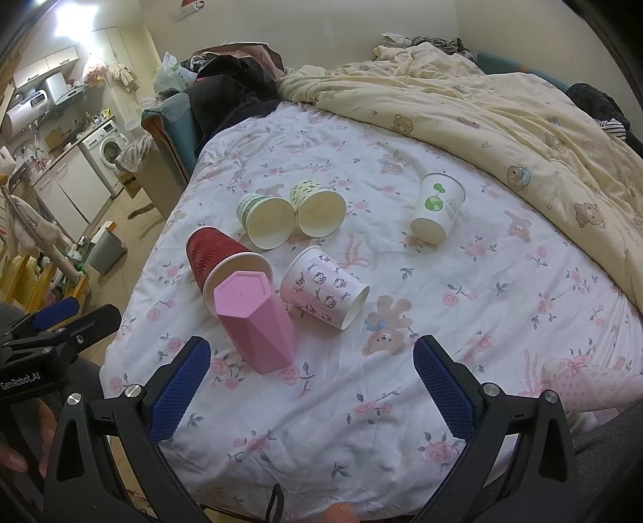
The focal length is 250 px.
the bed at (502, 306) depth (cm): 22.0
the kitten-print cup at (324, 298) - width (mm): 56
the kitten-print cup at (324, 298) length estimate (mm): 88
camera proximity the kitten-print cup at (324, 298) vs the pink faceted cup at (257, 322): pink faceted cup
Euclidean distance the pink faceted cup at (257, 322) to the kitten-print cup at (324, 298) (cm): 7.1
